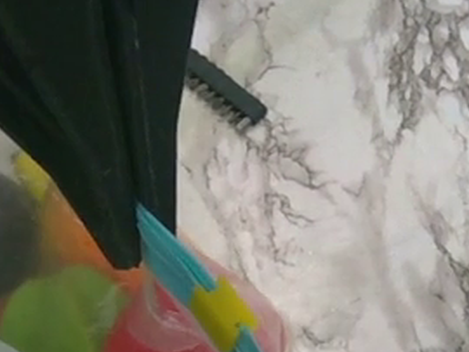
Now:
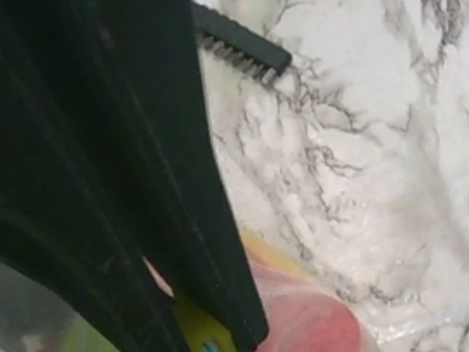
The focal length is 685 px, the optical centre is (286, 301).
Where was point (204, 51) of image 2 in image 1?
[188, 89]
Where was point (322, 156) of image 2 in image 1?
[279, 203]
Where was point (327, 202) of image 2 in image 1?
[277, 244]
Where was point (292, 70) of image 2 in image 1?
[265, 122]
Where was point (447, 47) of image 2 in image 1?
[405, 131]
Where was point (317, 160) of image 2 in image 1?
[274, 206]
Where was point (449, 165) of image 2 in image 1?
[391, 232]
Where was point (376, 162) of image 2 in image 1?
[327, 217]
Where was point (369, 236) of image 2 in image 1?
[310, 282]
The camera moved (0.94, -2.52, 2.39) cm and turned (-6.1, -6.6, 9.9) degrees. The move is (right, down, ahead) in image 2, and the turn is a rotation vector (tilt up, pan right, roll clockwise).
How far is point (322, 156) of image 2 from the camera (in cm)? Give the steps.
In image 1: (279, 203)
Lens distortion: small
Without the rotation = (279, 203) rotated by (6.1, 6.6, -9.9) degrees = (335, 123)
Shift in y = 123 − 156 = -33 px
Pixels from centre = 123 − 301 = -178 px
Depth = (focal length × move down − pixels from centre × move ahead) ÷ shift = (685 × (-2.52) − (-178) × 2.39) ÷ (-33) = (-1726.2 − (-425.42)) ÷ (-33) = -1300.78 ÷ (-33) = 39.4 cm
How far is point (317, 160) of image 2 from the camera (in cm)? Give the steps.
In image 1: (274, 206)
Lens distortion: small
Without the rotation = (274, 206) rotated by (6.1, 6.6, -9.9) degrees = (330, 127)
Shift in y = 127 − 160 = -33 px
Pixels from centre = 127 − 301 = -174 px
Depth = (focal length × move down − pixels from centre × move ahead) ÷ shift = (685 × (-2.52) − (-174) × 2.39) ÷ (-33) = (-1726.2 − (-415.86)) ÷ (-33) = -1310.34 ÷ (-33) = 39.7 cm
